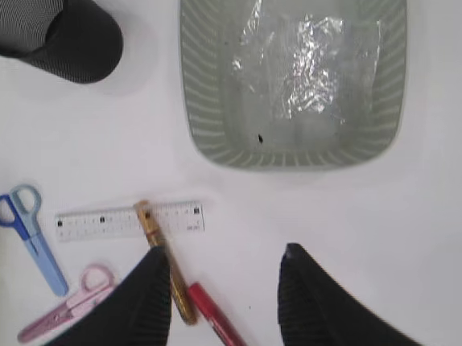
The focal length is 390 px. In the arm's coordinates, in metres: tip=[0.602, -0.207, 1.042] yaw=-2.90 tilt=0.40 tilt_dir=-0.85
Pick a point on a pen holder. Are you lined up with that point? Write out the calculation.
Pen holder: at (60, 35)
Spot straight below the gripper: (268, 181)
Offset right in the image: about -0.150 m
Offset up in the image: about 0.115 m
Image right, in the arm's axes = (cos(yaw), sin(yaw)) = (cos(-2.90), sin(-2.90)) = (-0.971, -0.239)
Image up, in the arm's axes = (-sin(yaw), cos(yaw)) = (0.239, -0.971)
Move = offset right * image right + offset up * image up = -0.150 * (-0.971, -0.239) + 0.115 * (0.239, -0.971) = (0.173, -0.076) m
New position = tip + move = (0.602, -0.207) + (0.173, -0.076) = (0.775, -0.283) m
Distance to move = sqrt(0.173^2 + (-0.076)^2) = 0.189 m
Lined up (within 0.02 m)? 0.189 >= 0.02, so no
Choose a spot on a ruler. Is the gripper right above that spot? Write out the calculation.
Ruler: at (175, 216)
Spot straight below the gripper: (268, 181)
Offset right in the image: about -0.085 m
Offset up in the image: about -0.033 m
Image right, in the arm's axes = (cos(yaw), sin(yaw)) = (cos(-2.90), sin(-2.90)) = (-0.971, -0.239)
Image up, in the arm's axes = (-sin(yaw), cos(yaw)) = (0.239, -0.971)
Move = offset right * image right + offset up * image up = -0.085 * (-0.971, -0.239) + (-0.033) * (0.239, -0.971) = (0.075, 0.052) m
New position = tip + move = (0.602, -0.207) + (0.075, 0.052) = (0.677, -0.155) m
Distance to move = sqrt(0.075^2 + 0.052^2) = 0.091 m
Lined up (within 0.02 m)? 0.091 >= 0.02, so no
